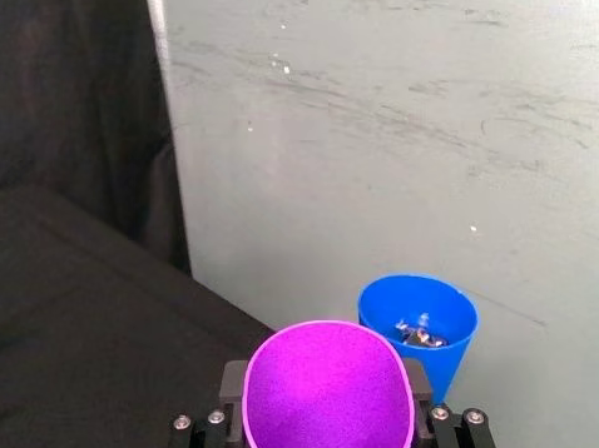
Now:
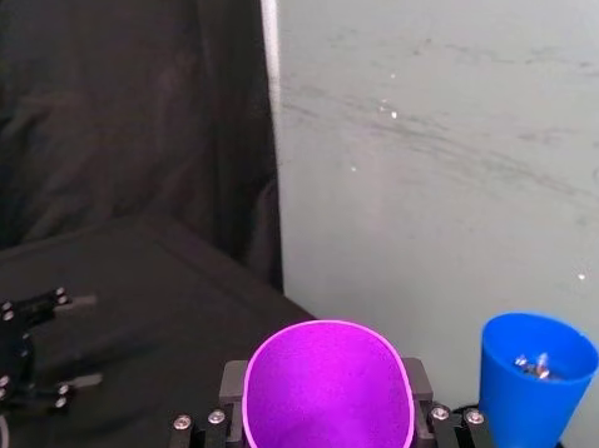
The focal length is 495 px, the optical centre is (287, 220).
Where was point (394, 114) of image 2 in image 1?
[286, 69]
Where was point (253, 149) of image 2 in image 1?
[143, 112]
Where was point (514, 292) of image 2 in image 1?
[412, 248]
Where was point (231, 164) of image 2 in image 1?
[118, 129]
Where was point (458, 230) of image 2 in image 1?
[356, 189]
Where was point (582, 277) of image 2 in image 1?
[474, 229]
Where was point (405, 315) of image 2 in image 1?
[310, 279]
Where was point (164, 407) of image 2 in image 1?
[31, 406]
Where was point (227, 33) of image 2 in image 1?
out of view
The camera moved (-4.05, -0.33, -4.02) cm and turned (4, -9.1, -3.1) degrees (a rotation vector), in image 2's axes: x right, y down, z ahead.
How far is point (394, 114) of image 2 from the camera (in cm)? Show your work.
Same point in image 1: (286, 69)
Lens distortion: small
Corrected for the turn = (286, 69) rotated by (-4, 9.1, 3.1) degrees = (372, 107)
Parallax in x = 372 − 394 = -22 px
Pixels from centre = 372 − 287 = 85 px
Depth = (focal length × move right − pixels from centre × move ahead) ÷ parallax = (495 × (-4.05) − 85 × (-4.02)) ÷ (-22) = (-2004.75 − (-341.7)) ÷ (-22) = -1663.05 ÷ (-22) = 75.6 cm
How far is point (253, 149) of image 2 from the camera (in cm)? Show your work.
Same point in image 1: (143, 112)
Lens distortion: small
Corrected for the turn = (143, 112) rotated by (-4, 9.1, 3.1) degrees = (231, 145)
Parallax in x = 231 − 253 = -22 px
Pixels from centre = 231 − 287 = -56 px
Depth = (focal length × move right − pixels from centre × move ahead) ÷ parallax = (495 × (-4.05) − (-56) × (-4.02)) ÷ (-22) = (-2004.75 − 225.12) ÷ (-22) = -2229.87 ÷ (-22) = 101.4 cm
